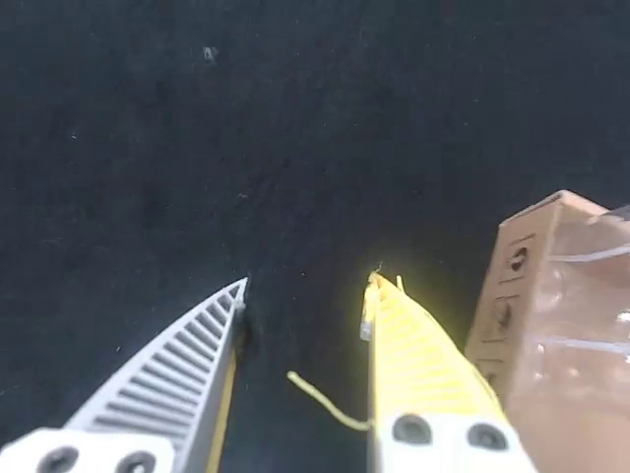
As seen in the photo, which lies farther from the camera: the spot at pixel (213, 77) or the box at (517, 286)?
The spot at pixel (213, 77)

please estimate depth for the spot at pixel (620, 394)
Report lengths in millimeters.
173 mm

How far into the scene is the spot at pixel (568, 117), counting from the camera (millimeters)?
278 mm

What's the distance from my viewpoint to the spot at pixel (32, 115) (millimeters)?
227 mm

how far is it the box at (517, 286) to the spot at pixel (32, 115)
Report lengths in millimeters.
247 mm

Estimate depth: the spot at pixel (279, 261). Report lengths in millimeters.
224 mm

